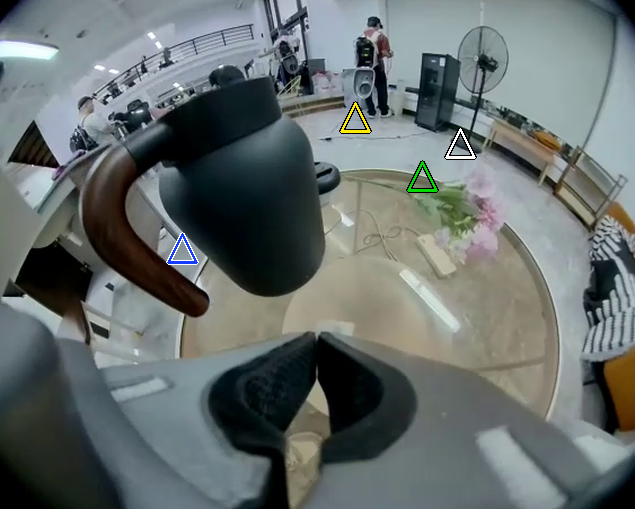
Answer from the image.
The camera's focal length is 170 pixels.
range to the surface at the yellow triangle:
2.31 m
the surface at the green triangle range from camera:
0.33 m
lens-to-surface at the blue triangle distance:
0.98 m
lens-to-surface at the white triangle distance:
1.50 m
